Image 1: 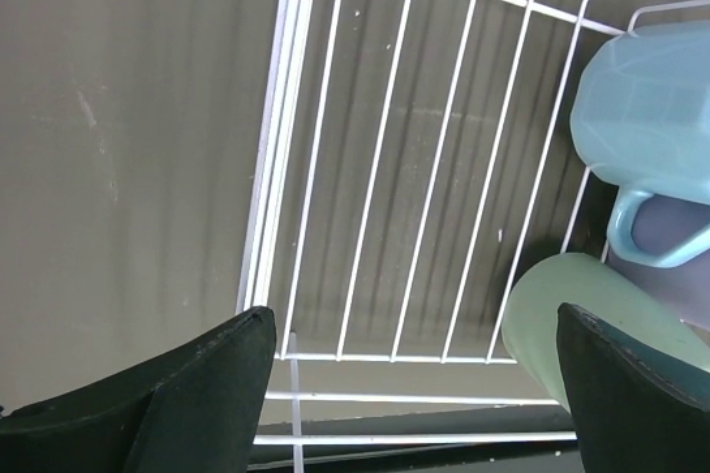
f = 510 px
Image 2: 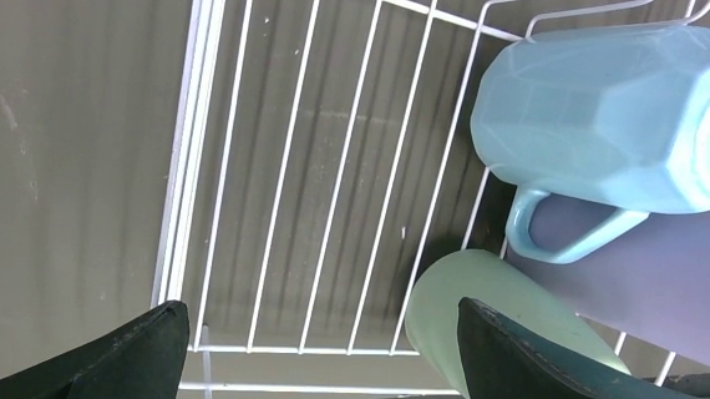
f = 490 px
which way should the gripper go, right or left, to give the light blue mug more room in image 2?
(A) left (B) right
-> A
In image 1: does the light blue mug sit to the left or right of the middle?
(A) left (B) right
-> B
